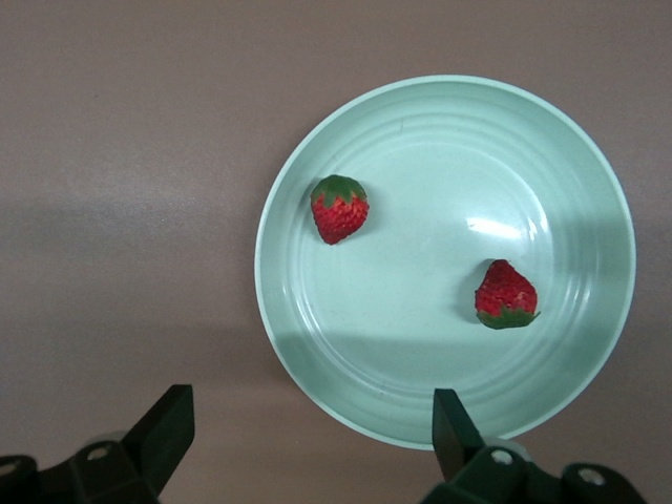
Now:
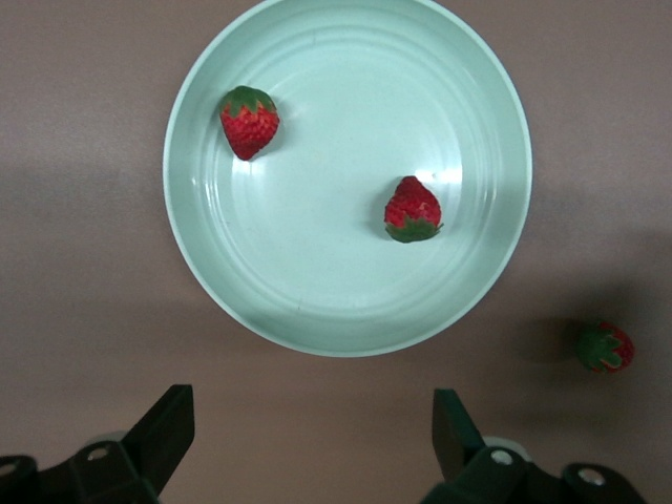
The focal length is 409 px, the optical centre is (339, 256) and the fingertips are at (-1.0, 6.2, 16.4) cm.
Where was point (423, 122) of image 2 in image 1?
[512, 204]
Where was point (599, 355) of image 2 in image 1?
out of view
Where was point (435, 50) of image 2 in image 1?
[524, 135]
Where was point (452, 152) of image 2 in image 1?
[542, 234]
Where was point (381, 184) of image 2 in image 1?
[469, 267]
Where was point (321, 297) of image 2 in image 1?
[405, 382]
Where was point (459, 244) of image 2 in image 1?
[552, 328]
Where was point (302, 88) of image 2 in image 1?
[389, 173]
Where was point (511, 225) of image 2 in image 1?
[613, 311]
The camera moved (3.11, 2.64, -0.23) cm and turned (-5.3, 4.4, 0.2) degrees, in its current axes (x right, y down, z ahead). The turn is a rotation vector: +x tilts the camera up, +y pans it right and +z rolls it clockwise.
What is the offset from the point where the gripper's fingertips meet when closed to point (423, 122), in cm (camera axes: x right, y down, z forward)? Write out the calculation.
In image 1: (512, 204)
Lens distortion: small
Corrected for the turn = (512, 204) rotated by (5.3, -4.4, -0.2) degrees = (478, 167)
Shift in x = 478 - 423 = 55 px
Pixels from centre = 478 - 339 = 139 px
Depth = (focal length * move right - pixels from centre * move ahead) / shift = (409 * 3.11 - 139 * (-0.23)) / 55 = (1271.99 - (-31.97)) / 55 = 1303.96 / 55 = 23.7 cm
Right of the camera = (x - centre x) * depth / focal length = (423 - 339) * 23.7 / 409 = 4.9 cm
Down from the camera = (y - centre y) * depth / focal length = (122 - 256) * 23.7 / 409 = -7.8 cm
From the fingertips = (right, down, depth) - fingertips = (4.9, -7.8, 23.7) - (-1.0, 6.2, 16.4) = (5.9, -14.0, 7.3) cm
Would closing now pinch that exact spot? no
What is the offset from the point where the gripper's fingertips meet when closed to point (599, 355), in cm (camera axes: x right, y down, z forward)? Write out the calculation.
In image 1: out of view, so can't triangulate
Depth ≈ 24.7 cm
Right of the camera ≈ 15.9 cm
Down from the camera ≈ 6.1 cm
From the fingertips = (right, down, depth) - fingertips = (15.9, 6.1, 24.7) - (-1.0, 6.2, 16.4) = (16.9, -0.1, 8.3) cm
Would closing now pinch that exact spot? no
